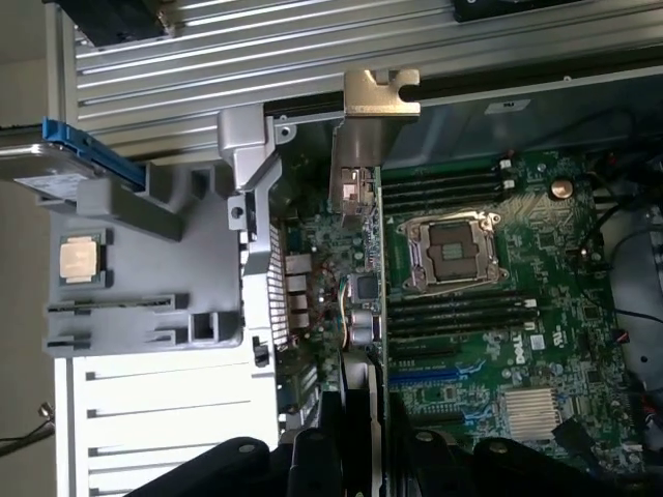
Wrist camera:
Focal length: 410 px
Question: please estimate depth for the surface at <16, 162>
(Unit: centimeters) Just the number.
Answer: 33

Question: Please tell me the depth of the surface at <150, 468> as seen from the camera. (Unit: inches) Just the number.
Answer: 17

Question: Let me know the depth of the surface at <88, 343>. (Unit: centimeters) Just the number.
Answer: 44

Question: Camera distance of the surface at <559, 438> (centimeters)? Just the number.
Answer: 32

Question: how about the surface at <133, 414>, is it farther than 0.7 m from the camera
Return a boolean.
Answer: false

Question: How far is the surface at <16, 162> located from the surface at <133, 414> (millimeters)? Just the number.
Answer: 278

